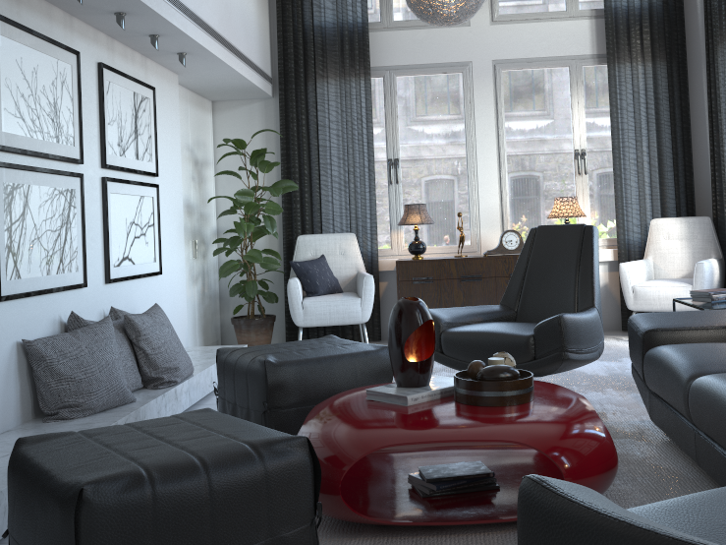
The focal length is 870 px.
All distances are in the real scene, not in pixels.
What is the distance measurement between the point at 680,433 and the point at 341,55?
434 centimetres

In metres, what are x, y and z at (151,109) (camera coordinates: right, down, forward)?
(-1.21, -0.94, 5.00)

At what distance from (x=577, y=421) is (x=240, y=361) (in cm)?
150

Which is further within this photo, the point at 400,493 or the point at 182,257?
the point at 182,257

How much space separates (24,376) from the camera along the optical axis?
352cm

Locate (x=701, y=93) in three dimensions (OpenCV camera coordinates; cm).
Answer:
(255, -134, 636)

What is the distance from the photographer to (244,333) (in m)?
6.15

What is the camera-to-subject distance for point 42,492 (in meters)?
1.88

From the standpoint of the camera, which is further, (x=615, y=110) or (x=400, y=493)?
(x=615, y=110)

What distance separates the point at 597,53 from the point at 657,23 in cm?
48

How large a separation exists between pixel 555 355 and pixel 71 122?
2364mm

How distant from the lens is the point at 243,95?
6516mm

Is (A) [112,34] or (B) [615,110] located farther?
(B) [615,110]

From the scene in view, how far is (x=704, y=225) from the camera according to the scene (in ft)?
19.7

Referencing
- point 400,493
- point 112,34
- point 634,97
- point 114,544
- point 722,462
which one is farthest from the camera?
point 634,97

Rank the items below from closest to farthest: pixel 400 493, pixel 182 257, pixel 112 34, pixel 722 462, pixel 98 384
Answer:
pixel 722 462
pixel 400 493
pixel 98 384
pixel 112 34
pixel 182 257

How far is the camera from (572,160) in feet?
21.3

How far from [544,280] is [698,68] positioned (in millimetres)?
3030

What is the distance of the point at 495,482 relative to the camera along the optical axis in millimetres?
2791

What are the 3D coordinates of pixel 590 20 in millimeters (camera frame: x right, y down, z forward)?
(1730, -1910, 6411)

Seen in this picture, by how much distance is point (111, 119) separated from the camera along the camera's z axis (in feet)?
14.4

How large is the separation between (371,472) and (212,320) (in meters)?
3.80

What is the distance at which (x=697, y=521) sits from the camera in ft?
4.45
